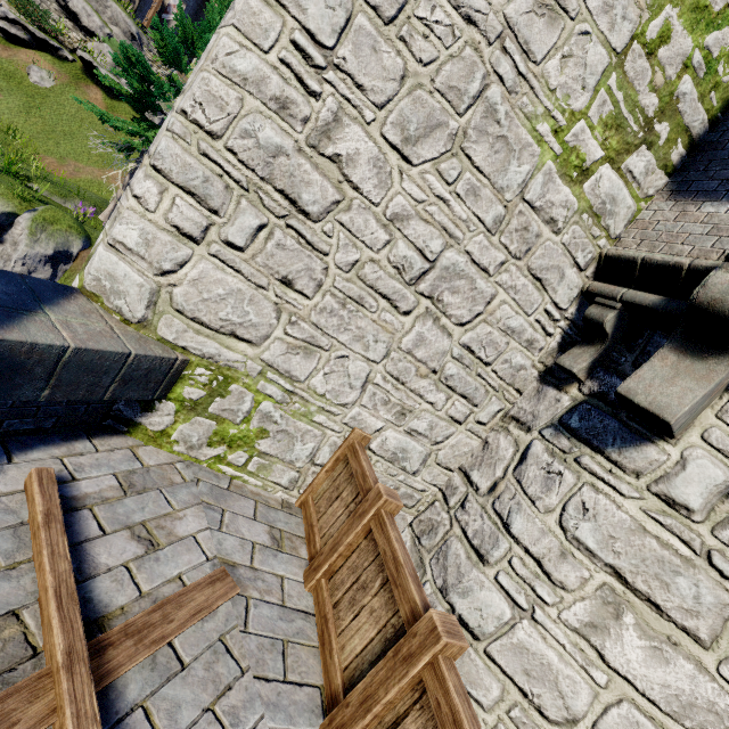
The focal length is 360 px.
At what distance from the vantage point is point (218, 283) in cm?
326

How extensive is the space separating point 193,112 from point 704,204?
4720 millimetres

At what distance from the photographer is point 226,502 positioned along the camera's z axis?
3699mm

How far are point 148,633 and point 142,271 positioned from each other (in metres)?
2.67

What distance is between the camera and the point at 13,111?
17594 millimetres

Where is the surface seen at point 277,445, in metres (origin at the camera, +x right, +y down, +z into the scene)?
(-0.97, 0.91, 4.06)

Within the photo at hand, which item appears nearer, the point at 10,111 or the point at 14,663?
the point at 14,663

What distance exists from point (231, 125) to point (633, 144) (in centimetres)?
391

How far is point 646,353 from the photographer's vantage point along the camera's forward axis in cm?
371

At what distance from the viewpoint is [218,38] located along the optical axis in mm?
2912

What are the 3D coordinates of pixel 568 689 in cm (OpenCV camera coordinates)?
(192, 305, 342)

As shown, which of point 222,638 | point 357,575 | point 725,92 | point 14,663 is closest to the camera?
point 14,663

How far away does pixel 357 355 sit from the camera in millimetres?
3875

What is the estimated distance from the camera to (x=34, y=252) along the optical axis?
10.7 meters

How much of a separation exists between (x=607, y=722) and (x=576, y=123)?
5559 millimetres

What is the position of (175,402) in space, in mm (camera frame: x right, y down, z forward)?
(-1855, 375, 3586)

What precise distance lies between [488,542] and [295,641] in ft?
7.25

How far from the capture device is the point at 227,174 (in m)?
2.96

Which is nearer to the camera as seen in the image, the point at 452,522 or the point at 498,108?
the point at 498,108

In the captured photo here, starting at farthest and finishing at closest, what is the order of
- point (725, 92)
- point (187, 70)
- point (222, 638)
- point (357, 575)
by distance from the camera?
1. point (187, 70)
2. point (725, 92)
3. point (357, 575)
4. point (222, 638)

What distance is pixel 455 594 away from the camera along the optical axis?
4.02 meters

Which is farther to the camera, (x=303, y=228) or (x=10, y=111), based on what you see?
(x=10, y=111)

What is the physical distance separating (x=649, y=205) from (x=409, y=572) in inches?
178
